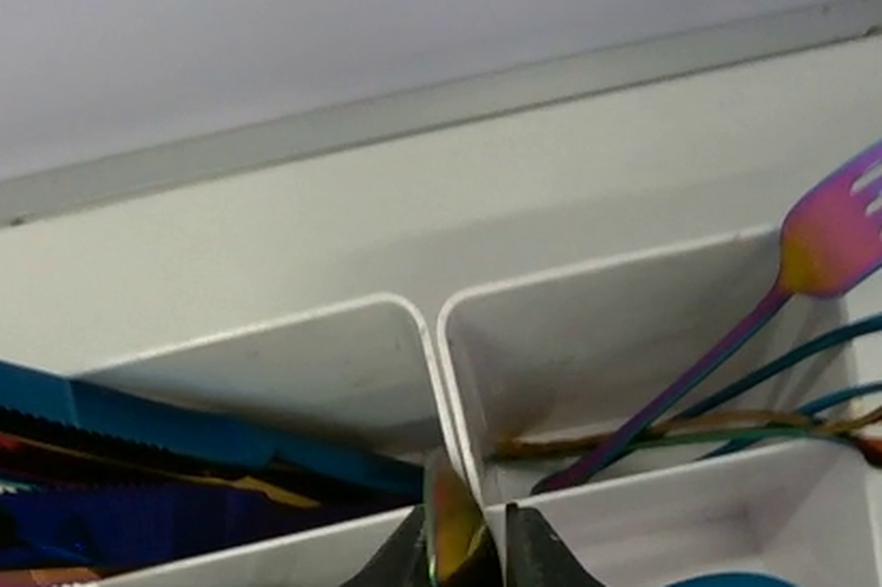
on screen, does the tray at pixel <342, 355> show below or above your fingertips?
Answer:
above
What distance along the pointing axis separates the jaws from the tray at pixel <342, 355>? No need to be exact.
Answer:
around 3 in
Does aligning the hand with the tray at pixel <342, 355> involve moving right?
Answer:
nope
